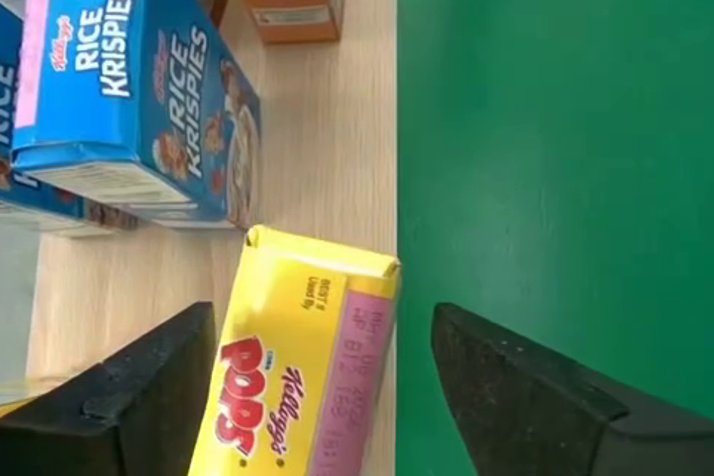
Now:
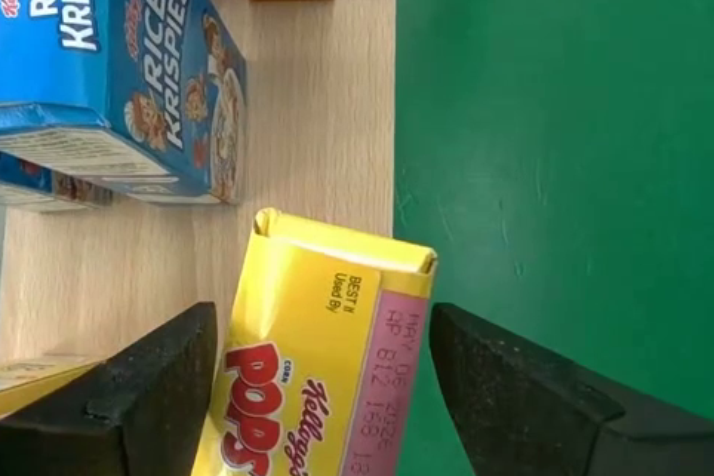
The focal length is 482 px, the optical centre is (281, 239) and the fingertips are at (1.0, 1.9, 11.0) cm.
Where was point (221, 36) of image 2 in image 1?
[236, 77]
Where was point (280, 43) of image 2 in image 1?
[291, 81]
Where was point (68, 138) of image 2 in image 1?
[104, 171]
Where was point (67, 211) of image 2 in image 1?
[95, 236]
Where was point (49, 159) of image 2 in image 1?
[85, 188]
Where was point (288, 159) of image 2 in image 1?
[298, 187]
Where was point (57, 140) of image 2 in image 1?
[94, 172]
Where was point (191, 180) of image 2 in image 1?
[209, 206]
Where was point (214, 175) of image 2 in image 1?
[230, 202]
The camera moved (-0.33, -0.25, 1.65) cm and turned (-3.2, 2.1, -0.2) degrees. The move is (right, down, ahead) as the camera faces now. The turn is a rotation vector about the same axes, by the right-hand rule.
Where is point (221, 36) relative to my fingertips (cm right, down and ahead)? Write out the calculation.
Same point in image 1: (236, 77)
Lens distortion: small
Corrected for the turn = (236, 77) rotated by (3.2, -2.1, 0.2) degrees = (218, 45)
Disparity in y = 45 - 36 = 9 px, too small to triangulate
Estimated depth ≈ 19.2 cm
Right of the camera = (x - centre x) · depth / focal length = (221 - 281) · 19.2 / 482 = -2.4 cm
Down from the camera = (y - centre y) · depth / focal length = (36 - 239) · 19.2 / 482 = -8.1 cm
Offset = (right, down, depth) - fingertips = (-2.4, -8.1, 19.2) - (1.0, 1.9, 11.0) = (-3.4, -10.0, 8.2) cm
Between the fingers? no
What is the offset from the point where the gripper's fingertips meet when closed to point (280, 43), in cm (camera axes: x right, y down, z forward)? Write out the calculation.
Same point in image 1: (291, 81)
Lens distortion: small
Corrected for the turn = (291, 81) rotated by (3.2, -2.1, 0.2) degrees = (274, 51)
Disparity in y = 51 - 43 = 8 px, too small to triangulate
Estimated depth ≈ 22.9 cm
Right of the camera = (x - centre x) · depth / focal length = (280 - 281) · 22.9 / 482 = 0.0 cm
Down from the camera = (y - centre y) · depth / focal length = (43 - 239) · 22.9 / 482 = -9.3 cm
Offset = (right, down, depth) - fingertips = (0.0, -9.3, 22.9) - (1.0, 1.9, 11.0) = (-1.0, -11.2, 11.9) cm
Between the fingers? no
